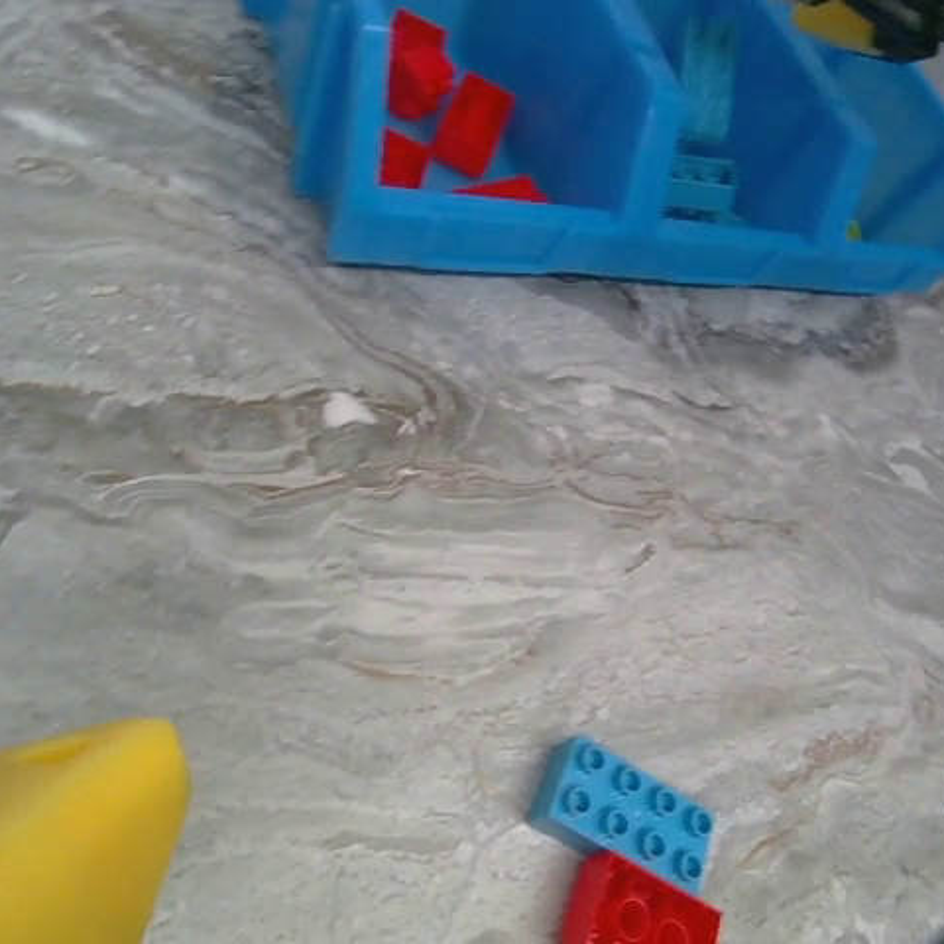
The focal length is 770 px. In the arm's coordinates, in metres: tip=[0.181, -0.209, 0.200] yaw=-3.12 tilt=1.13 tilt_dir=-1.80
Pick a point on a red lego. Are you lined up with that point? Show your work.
Red lego: pixel (478, 113)
Where the gripper would land if lowered straight down: (279, 911)
Gap right in the image ≈ 0.022 m
Gap up in the image ≈ 0.394 m
Image right, in the arm's axes = (cos(yaw), sin(yaw)) = (cos(-3.12), sin(-3.12)) = (-1.000, -0.022)
Image up, in the arm's axes = (-sin(yaw), cos(yaw)) = (0.022, -1.000)
Move = gap right × image right + gap up × image up = 0.022 × (-1.000, -0.022) + 0.394 × (0.022, -1.000) = (-0.013, -0.394) m
Goal = tip + move = (0.181, -0.209) + (-0.013, -0.394) = (0.168, -0.603) m
Length of the move = √((-0.013)² + (-0.394)²) = 0.394 m
Lined up (within 0.02 m)? 0.394 ≥ 0.02, so no
